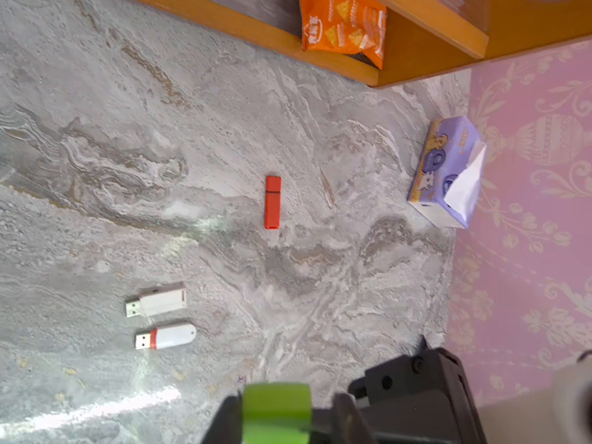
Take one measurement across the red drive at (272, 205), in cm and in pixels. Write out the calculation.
Physical span ≈ 5.5 cm
Edge pixels: (272, 229), (273, 176)
Span in the image = √((273 − 272)² + (229 − 176)²) = 53 px
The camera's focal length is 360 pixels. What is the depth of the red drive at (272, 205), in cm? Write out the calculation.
Depth = focal length × physical span ÷ span in the image = 360 × 5.5 ÷ 53 = 37.4 cm
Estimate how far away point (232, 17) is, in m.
0.341
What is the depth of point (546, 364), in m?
0.580
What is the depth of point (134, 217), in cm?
32.0
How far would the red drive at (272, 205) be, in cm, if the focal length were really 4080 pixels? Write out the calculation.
Depth = focal length × physical span ÷ span in the image = 4080 × 5.5 ÷ 53 = 423.4 cm
